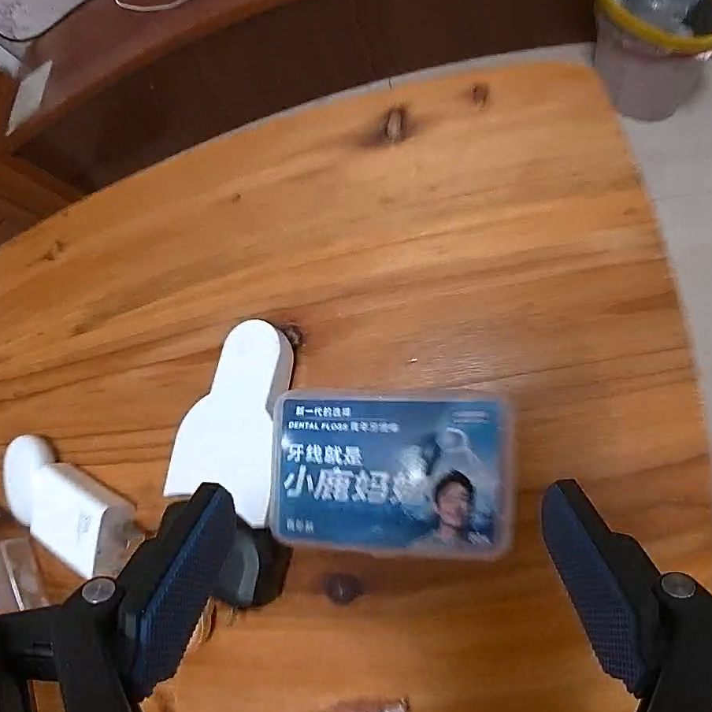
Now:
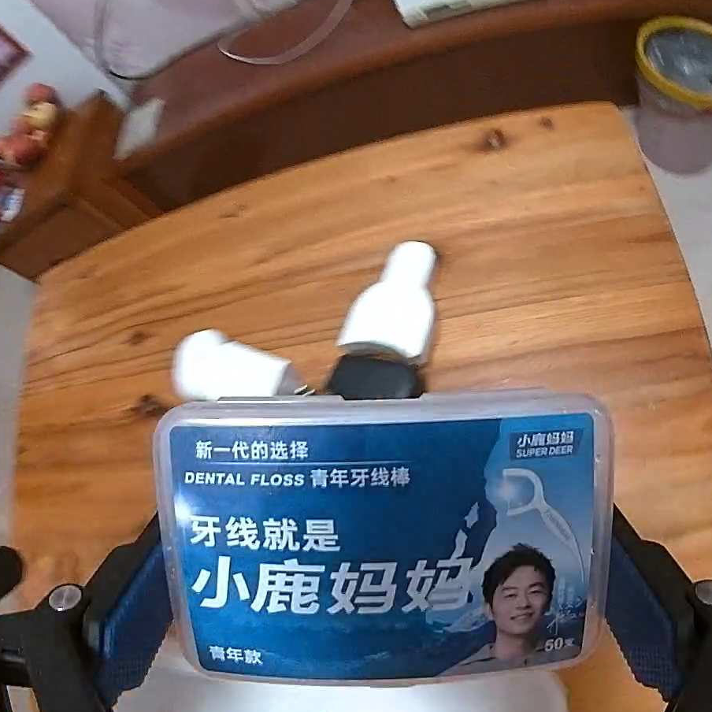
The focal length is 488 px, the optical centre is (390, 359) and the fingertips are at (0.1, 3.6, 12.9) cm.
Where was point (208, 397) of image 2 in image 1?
[37, 534]
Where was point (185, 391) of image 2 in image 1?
[16, 515]
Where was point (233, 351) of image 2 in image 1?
[51, 480]
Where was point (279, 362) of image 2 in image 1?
[98, 510]
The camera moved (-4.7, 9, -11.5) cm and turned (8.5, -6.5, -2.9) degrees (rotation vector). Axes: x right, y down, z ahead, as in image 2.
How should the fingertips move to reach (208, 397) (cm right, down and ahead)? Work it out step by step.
Same point in image 1: (37, 534)
Lens distortion: too large to triangulate
Estimated depth ≈ 32.1 cm
Right of the camera ≈ -12.7 cm
Down from the camera ≈ 2.7 cm
Offset = (right, down, depth) - fingertips = (-12.7, 2.7, 32.1) - (0.1, 3.6, 12.9) = (-12.8, -0.9, 19.2) cm
Between the fingers? no
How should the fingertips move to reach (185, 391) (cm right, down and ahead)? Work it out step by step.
Same point in image 1: (16, 515)
Lens distortion: too large to triangulate
Estimated depth ≈ 33.9 cm
Right of the camera ≈ -15.2 cm
Down from the camera ≈ 2.4 cm
Offset = (right, down, depth) - fingertips = (-15.2, 2.4, 33.9) - (0.1, 3.6, 12.9) = (-15.3, -1.2, 21.0) cm
Between the fingers? no
